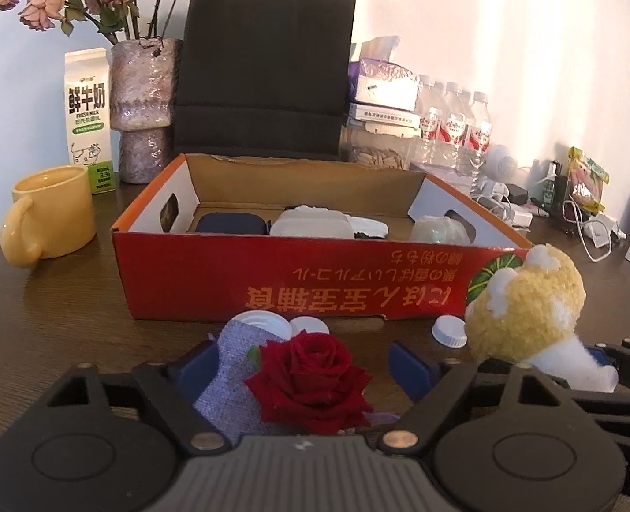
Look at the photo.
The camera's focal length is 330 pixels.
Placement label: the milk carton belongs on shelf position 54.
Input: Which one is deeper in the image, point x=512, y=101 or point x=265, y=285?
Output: point x=512, y=101
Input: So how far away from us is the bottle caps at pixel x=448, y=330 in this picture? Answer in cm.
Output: 23.2
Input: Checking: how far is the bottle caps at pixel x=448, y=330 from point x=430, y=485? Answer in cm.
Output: 20.6
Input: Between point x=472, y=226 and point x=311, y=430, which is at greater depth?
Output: point x=472, y=226
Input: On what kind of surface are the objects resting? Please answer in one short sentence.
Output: The objects are resting on a dark brown tabletop.
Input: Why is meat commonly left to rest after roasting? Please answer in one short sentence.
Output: Resting allows the juices to redistribute, so that the meat stays moist when it is cut.
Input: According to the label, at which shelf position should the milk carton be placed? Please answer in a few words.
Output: Shelf position 54
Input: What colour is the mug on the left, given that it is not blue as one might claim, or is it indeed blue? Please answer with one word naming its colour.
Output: Yellow
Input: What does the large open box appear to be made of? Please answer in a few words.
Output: Printed cardboard
